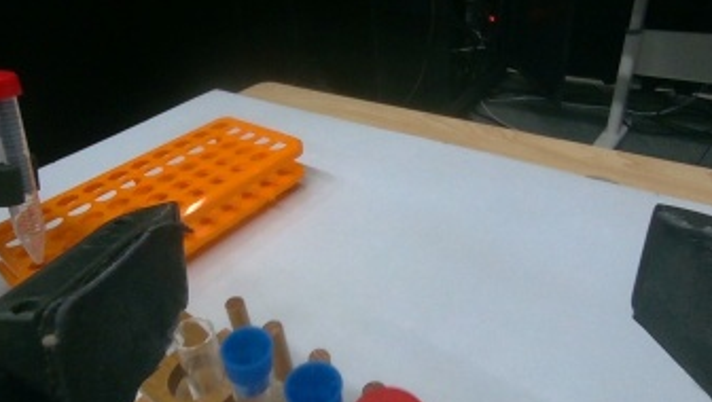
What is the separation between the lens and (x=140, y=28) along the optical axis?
3.889 feet

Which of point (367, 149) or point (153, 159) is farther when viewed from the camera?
point (367, 149)

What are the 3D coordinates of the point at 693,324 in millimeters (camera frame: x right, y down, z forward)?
(54, 20, 73)

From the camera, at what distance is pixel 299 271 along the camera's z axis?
1.149 ft

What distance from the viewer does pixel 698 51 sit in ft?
4.48

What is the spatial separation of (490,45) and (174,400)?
204.6cm

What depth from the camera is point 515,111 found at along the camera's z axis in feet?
6.32

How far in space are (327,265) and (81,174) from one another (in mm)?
343

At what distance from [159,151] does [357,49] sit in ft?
4.29

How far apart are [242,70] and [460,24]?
93.2 centimetres

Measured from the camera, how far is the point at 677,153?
1524mm

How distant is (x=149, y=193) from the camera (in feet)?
1.25

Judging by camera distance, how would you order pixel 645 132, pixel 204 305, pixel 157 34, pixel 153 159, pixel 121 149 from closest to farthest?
pixel 204 305, pixel 153 159, pixel 121 149, pixel 157 34, pixel 645 132

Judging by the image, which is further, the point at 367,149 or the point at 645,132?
the point at 645,132

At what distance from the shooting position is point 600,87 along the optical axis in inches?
79.99

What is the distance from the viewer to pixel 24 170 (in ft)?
0.87

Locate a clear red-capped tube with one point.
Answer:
(9, 149)

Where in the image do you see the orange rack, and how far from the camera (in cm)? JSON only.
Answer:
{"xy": [168, 180], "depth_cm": 40.0}

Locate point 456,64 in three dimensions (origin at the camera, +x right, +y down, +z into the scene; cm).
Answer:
(39.7, -53.9, 179.8)
